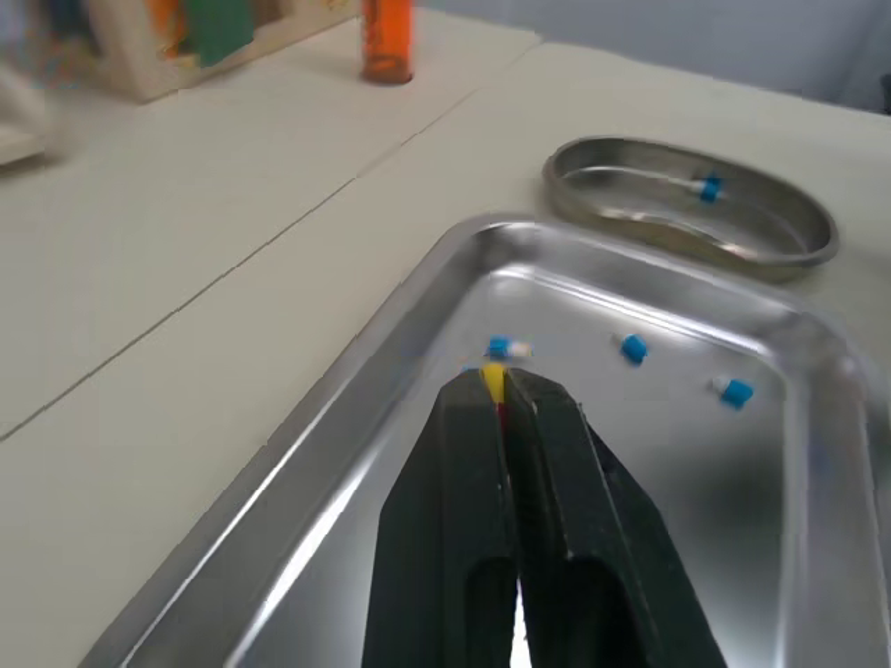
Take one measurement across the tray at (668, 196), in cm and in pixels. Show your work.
Real span ≈ 17.4 cm
Edge pixels: (549, 160), (837, 248)
Apparent span = √((837 - 549)² + (248 - 160)²) = 301 px
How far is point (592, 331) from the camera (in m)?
0.276
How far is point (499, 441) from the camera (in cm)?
7.2
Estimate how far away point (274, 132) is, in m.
0.402
